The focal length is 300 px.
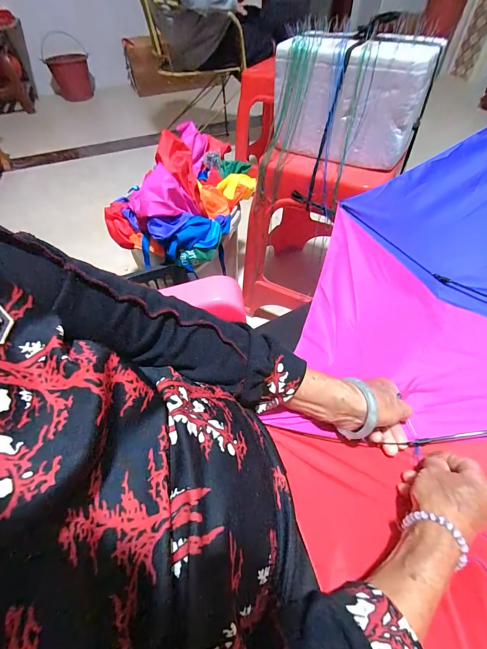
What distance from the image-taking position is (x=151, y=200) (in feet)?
2.14

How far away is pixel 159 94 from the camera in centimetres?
232.1

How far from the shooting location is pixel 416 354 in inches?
17.28

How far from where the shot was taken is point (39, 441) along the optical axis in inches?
6.36

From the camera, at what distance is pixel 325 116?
1.994 feet

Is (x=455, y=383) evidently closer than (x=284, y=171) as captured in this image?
Yes

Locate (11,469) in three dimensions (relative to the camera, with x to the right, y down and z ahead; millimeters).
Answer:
(-113, 71, 147)

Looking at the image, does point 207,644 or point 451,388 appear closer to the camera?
point 207,644

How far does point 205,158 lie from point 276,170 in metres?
0.27

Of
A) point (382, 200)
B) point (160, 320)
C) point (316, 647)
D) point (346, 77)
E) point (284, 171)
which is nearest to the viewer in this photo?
point (316, 647)

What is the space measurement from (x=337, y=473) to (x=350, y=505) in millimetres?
33

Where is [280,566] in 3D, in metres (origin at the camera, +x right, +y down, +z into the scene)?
(0.028, 0.186, 0.232)

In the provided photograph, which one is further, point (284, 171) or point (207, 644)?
point (284, 171)

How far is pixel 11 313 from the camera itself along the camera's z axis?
186 mm

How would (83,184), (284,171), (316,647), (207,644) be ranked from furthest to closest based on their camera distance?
(83,184)
(284,171)
(316,647)
(207,644)

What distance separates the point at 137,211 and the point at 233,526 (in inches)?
26.36

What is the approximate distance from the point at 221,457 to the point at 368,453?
0.758ft

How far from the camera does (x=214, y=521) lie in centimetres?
20.1

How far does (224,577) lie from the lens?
0.630ft

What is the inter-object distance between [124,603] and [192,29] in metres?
1.73

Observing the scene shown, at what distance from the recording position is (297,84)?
0.60 m

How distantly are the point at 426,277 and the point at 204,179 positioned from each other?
62.6 cm

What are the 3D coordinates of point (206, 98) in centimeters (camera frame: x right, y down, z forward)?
(-21.6, -132.6, 176.4)
